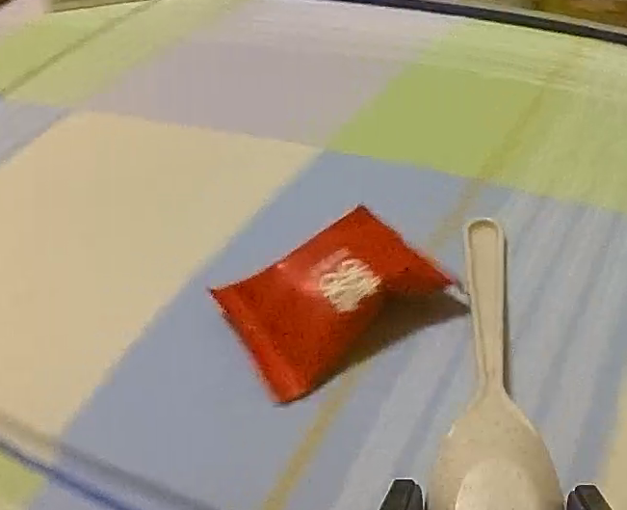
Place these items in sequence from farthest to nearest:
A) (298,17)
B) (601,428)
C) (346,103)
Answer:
(298,17)
(346,103)
(601,428)

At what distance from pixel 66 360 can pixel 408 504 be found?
0.14 metres

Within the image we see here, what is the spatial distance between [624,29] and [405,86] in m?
0.14

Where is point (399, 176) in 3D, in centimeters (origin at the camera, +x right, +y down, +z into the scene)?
(3.3, -3.0, 27.8)

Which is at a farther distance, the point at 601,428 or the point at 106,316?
the point at 106,316

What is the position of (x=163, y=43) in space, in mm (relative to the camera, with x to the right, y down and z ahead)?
(-93, -124, 411)

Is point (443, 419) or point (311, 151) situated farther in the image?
point (311, 151)

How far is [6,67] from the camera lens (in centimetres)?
41.8

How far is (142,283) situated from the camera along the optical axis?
0.24m

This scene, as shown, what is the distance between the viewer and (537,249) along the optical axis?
23.8 centimetres

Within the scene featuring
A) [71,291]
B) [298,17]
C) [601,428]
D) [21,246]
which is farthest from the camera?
[298,17]

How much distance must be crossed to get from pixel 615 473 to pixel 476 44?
0.888 ft

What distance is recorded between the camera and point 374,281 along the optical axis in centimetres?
19.9

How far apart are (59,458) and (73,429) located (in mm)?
10

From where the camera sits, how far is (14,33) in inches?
18.28

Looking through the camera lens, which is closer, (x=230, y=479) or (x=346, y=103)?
(x=230, y=479)

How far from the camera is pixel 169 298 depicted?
0.775 feet

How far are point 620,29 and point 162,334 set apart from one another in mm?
302

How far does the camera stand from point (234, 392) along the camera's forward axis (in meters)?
0.20

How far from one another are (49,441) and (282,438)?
7.0cm

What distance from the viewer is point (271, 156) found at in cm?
29.9

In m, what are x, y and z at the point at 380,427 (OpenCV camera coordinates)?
(0.017, 0.045, 0.187)

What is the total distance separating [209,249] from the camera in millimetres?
254
